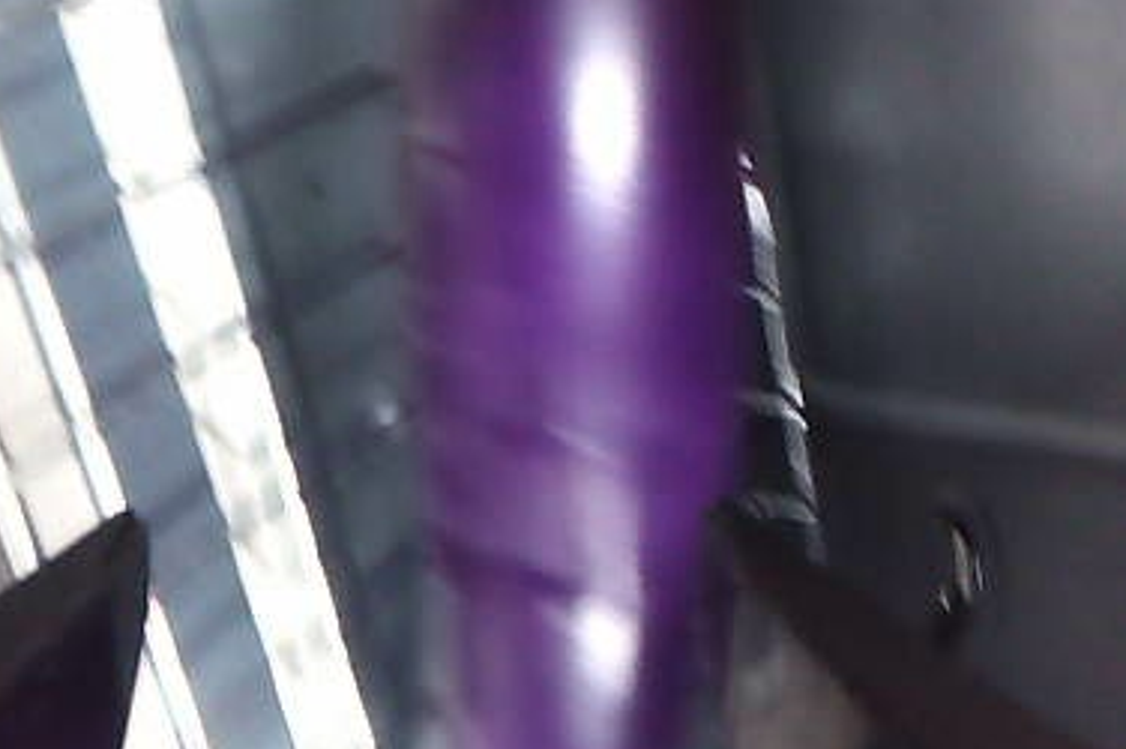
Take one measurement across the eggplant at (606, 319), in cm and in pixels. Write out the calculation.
Physical span: about 3.8 cm
Endpoints: (417, 319), (744, 319)
Span in pixels = 744 - 417 = 327 px
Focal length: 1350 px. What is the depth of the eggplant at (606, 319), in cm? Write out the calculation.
Distance = focal length * physical span / span in pixels = 1350 * 3.8 / 327 = 15.7 cm
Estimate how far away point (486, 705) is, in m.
0.167
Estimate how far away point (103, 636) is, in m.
0.105
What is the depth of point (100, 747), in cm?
10.6
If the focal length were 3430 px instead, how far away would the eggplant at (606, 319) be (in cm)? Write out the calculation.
Distance = focal length * physical span / span in pixels = 3430 * 3.8 / 327 = 39.9 cm
